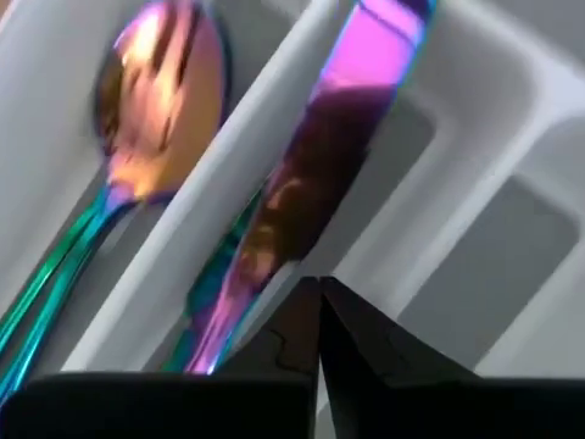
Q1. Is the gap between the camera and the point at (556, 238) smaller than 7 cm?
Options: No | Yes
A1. No

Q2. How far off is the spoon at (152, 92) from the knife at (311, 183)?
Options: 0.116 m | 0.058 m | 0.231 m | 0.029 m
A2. 0.058 m

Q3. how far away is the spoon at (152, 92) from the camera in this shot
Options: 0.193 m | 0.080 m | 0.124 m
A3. 0.124 m

